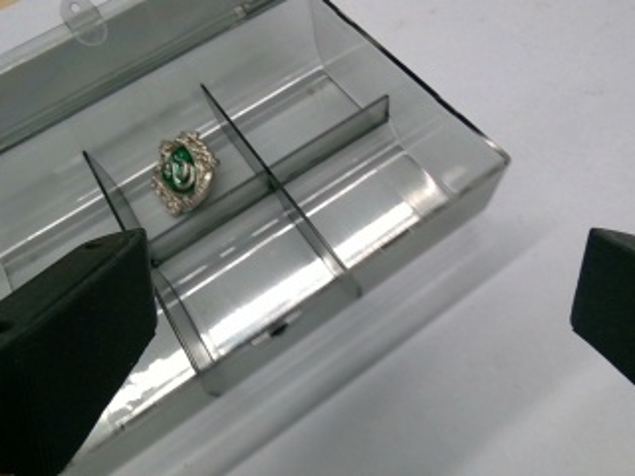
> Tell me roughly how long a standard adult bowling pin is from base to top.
A standard tenpin bowling pin is about 38 centimetres (15 inches) tall.
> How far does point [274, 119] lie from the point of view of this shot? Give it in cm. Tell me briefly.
About 21.2cm.
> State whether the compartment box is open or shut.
Open
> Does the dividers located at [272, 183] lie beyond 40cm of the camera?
Nope
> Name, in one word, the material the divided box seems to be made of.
Plastic
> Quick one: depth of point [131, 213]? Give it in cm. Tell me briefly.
19.6cm.
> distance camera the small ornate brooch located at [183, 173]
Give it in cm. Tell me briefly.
About 19.6cm.
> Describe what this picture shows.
A clear, divided box sits on a white surface with a small ornate silver and green piece of jewellery in one compartment, and dark gripper fingers show at the left and right edges.
